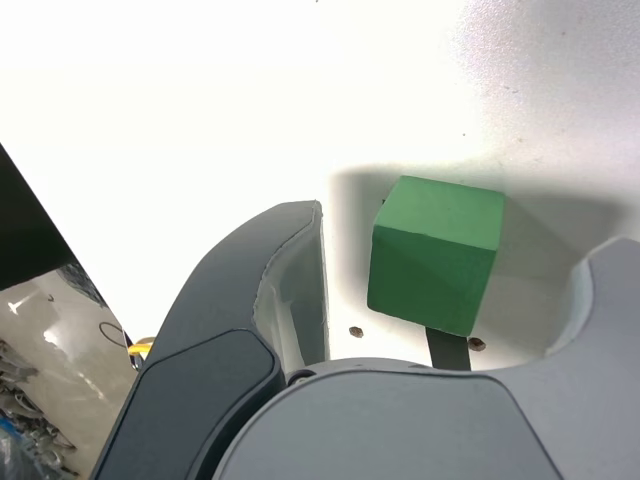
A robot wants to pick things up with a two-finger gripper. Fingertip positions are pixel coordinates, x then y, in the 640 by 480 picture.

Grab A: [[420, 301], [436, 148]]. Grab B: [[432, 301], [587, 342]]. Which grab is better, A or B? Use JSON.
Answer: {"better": "A", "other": "slips"}

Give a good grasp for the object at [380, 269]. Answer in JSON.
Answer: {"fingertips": [[366, 220], [522, 255]]}

